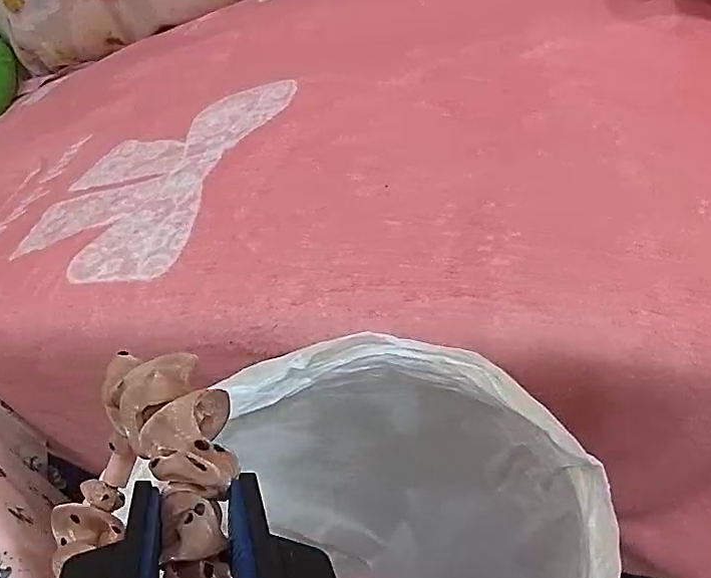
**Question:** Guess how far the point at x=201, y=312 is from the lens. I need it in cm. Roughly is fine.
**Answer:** About 35 cm

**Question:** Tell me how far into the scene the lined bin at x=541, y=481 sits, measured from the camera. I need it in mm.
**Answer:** About 264 mm

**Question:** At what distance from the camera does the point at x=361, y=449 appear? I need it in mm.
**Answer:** About 350 mm

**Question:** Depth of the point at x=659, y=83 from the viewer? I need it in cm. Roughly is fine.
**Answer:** About 37 cm

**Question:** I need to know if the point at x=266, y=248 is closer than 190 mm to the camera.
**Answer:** No

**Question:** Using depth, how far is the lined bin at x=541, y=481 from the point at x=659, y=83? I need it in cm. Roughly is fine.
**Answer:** About 27 cm

